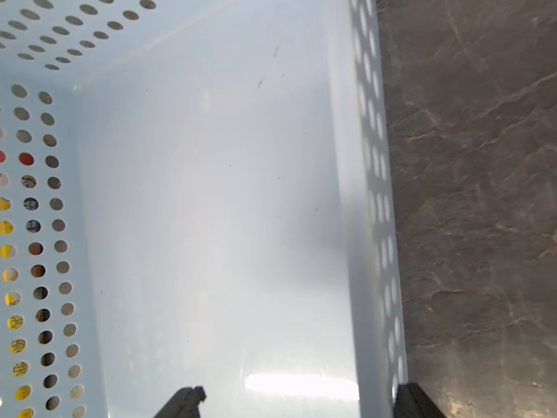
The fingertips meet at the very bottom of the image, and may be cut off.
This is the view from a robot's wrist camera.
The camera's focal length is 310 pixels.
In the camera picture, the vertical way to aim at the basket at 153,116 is up.
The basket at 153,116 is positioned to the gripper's left.
